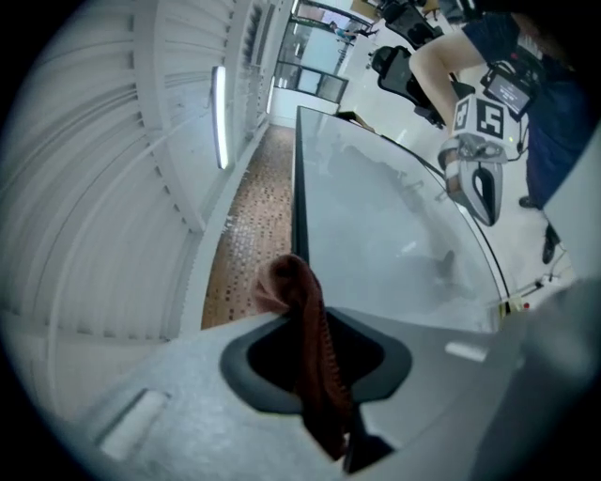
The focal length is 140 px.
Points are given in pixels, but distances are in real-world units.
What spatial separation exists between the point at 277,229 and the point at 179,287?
152.9 centimetres

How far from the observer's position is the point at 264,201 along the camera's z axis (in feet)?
8.00

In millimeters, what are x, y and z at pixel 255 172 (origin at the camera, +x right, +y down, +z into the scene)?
(-1131, -1459, 2830)

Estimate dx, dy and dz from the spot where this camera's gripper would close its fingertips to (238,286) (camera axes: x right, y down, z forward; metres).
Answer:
(-0.835, 0.490, 1.440)

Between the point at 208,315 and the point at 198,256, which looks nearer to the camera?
the point at 208,315

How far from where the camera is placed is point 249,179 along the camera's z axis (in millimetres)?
2628

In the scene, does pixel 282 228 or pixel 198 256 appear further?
pixel 282 228

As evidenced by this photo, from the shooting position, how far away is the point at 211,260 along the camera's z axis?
1.59 meters

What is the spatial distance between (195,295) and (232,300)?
0.43 meters

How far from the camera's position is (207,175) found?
6.008 feet

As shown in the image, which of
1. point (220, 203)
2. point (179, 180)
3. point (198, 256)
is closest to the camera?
point (179, 180)

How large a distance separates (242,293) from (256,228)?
971mm

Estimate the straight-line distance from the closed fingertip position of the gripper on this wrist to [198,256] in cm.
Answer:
201.6

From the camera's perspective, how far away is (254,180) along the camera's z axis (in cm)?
266.2

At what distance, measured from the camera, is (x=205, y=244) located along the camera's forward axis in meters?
1.67

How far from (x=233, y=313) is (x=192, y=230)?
1.23 m

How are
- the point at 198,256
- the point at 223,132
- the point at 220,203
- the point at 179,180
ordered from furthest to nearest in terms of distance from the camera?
1. the point at 220,203
2. the point at 198,256
3. the point at 223,132
4. the point at 179,180

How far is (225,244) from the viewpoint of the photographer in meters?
1.78

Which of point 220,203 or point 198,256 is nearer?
point 198,256

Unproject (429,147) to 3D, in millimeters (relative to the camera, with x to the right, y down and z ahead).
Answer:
(1596, -1216, 1356)

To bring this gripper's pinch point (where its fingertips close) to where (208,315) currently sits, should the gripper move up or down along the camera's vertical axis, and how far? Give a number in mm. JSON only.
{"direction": "down", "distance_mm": 757}

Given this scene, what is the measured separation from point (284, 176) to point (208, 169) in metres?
1.61

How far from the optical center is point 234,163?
2637 mm

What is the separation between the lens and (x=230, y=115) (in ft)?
6.12

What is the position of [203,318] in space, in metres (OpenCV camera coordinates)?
(-1.122, 0.835, 1.222)

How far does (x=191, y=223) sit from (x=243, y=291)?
1112mm
